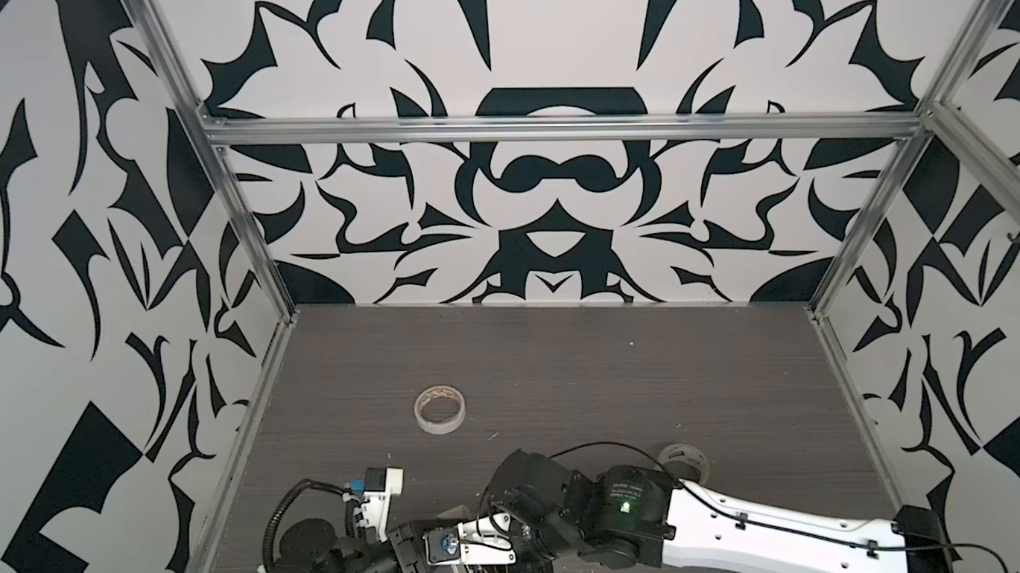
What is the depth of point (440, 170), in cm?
102.7
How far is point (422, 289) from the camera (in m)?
1.235
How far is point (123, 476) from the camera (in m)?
0.785
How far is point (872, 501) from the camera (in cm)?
98.4
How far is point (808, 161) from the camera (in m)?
1.017
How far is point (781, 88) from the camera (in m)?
0.914
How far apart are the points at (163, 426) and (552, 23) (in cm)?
85.0
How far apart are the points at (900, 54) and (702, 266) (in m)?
0.477
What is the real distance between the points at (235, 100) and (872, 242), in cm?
118.3
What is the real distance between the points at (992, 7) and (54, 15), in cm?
122.9
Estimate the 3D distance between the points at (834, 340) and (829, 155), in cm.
40.9
